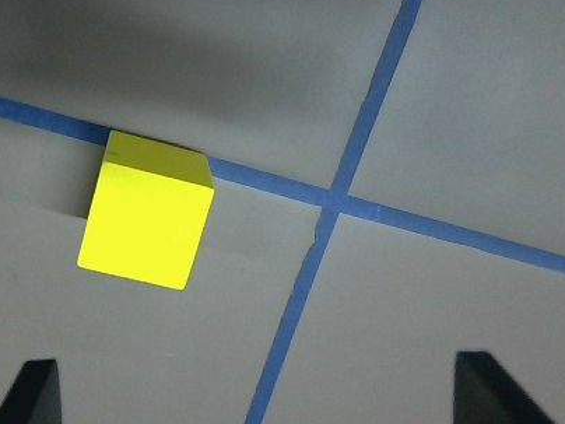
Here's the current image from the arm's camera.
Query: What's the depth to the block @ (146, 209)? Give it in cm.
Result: 27.5
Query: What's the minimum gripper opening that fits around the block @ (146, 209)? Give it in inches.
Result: 1.9
